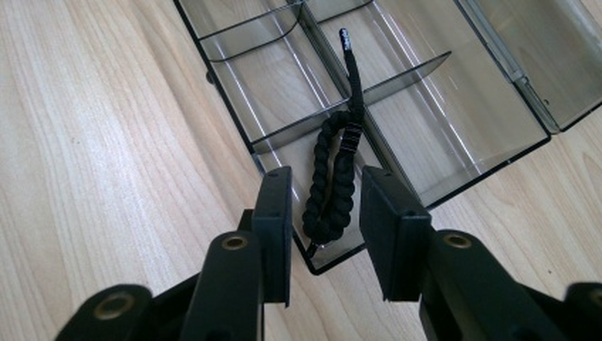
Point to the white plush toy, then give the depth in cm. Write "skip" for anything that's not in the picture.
skip
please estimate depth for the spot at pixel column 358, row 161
17.5 centimetres.
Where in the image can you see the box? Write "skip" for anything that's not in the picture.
column 234, row 91
